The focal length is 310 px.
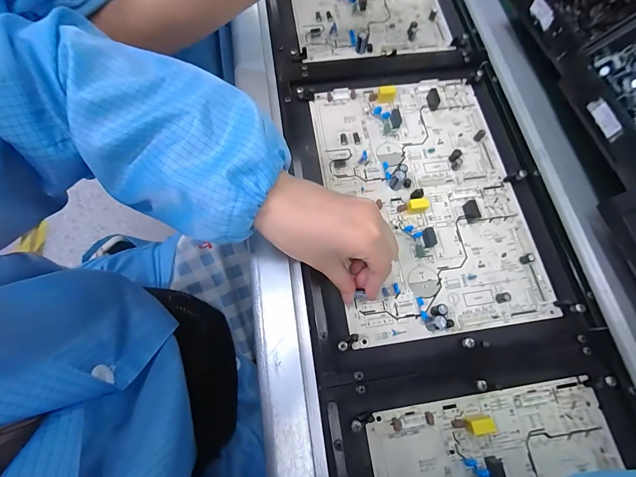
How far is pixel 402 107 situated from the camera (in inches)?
14.39

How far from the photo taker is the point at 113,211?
3.693ft

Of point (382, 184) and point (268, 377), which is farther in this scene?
point (382, 184)

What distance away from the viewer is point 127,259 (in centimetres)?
45.1

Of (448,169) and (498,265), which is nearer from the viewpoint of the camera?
(498,265)

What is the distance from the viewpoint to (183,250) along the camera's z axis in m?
0.473

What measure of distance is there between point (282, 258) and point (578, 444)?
0.291m

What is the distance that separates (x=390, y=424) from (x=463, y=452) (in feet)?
0.197

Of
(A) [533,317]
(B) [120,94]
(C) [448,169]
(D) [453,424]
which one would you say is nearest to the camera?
(B) [120,94]

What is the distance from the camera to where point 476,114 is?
0.367 meters

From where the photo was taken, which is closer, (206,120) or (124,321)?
(206,120)

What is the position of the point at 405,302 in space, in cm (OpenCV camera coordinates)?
(8.2, 6.0, 29.0)

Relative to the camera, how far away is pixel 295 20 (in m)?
0.412

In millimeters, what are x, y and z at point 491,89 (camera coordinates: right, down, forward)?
(209, -180, 373)

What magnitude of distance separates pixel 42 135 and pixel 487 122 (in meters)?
0.438

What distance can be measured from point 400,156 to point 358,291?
166 millimetres

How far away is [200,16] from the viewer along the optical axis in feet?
1.051

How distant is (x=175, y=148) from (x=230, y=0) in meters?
0.207

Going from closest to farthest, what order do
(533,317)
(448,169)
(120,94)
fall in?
(120,94), (533,317), (448,169)

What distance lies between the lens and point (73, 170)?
0.235 meters

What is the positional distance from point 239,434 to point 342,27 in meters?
0.550

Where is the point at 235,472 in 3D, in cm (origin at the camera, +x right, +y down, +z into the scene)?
(-10.1, 28.8, 37.9)

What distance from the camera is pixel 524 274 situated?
0.989 feet
